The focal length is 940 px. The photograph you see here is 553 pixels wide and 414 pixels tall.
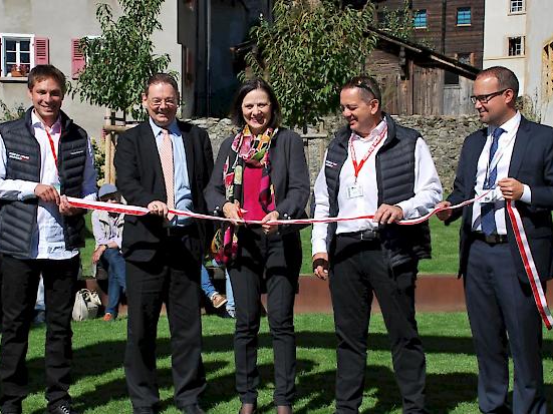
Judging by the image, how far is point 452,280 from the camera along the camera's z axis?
400 inches

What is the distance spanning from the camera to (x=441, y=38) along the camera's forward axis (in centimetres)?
5407

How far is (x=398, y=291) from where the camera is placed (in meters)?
5.37

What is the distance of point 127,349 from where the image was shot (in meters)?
5.79

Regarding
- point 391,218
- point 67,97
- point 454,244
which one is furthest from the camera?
point 67,97

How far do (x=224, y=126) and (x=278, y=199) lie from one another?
1959 cm

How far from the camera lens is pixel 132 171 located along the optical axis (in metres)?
5.74

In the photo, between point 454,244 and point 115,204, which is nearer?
point 115,204

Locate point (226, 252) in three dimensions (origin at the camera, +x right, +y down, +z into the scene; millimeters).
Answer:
(-303, 273, 5681)

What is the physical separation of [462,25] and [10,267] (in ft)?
168

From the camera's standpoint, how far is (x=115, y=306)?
9.55 meters

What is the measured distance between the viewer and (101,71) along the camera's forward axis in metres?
19.9

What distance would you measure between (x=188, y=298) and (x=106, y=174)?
9.21 metres

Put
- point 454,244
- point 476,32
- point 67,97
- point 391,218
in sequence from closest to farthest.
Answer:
point 391,218 → point 454,244 → point 67,97 → point 476,32

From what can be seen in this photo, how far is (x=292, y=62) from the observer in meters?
14.8

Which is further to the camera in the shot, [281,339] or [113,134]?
[113,134]

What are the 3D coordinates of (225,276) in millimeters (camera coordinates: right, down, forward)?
(-541, 732, 9940)

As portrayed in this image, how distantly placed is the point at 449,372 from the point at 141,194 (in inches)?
112

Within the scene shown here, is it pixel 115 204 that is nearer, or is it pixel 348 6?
pixel 115 204

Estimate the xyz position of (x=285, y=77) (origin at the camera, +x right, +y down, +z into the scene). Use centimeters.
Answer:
(14, -205, 1493)

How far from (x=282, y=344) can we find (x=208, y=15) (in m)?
26.8

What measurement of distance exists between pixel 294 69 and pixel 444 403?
9.36 metres

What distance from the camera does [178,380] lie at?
5.87 metres
